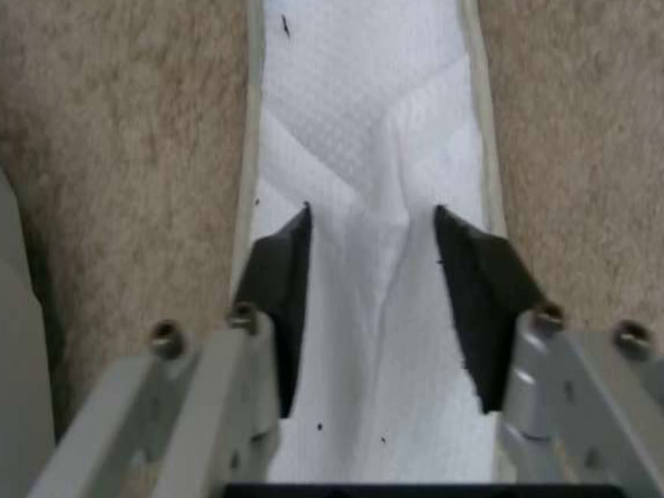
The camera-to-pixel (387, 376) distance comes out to 14.2 centimetres.
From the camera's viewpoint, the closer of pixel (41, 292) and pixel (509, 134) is pixel (509, 134).
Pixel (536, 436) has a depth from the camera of 8.2 centimetres.
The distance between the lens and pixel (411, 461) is 14.1 centimetres.
